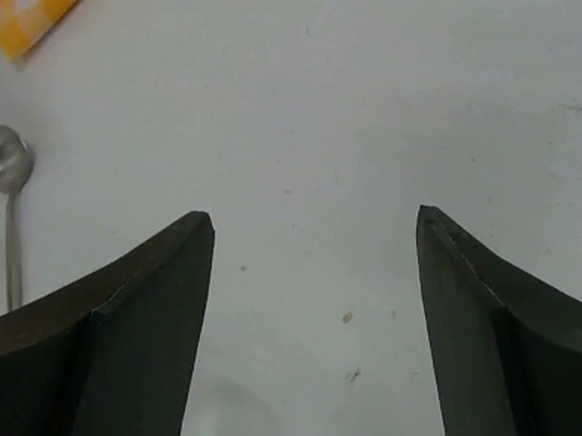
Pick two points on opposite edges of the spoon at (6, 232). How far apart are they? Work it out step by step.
Actual size ≈ 12.5 cm
Edges: (6, 126), (6, 294)
Size in pixels = 294 − 126 = 168 px
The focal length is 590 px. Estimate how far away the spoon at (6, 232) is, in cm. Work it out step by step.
Distance = focal length × actual size ÷ size in pixels = 590 × 12.5 ÷ 168 = 43.9 cm
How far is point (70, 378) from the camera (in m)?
0.070
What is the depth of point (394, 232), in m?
0.287
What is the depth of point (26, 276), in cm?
40.8
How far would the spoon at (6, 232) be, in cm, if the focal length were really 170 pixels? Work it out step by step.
Distance = focal length × actual size ÷ size in pixels = 170 × 12.5 ÷ 168 = 12.6 cm
